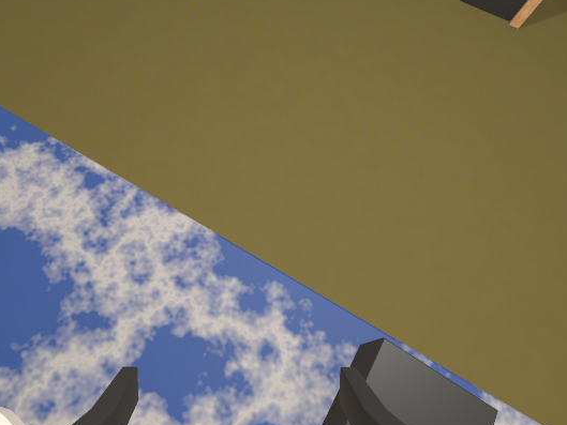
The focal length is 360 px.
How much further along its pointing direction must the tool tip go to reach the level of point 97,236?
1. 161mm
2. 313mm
1. 161mm

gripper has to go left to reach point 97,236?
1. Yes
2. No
1. Yes

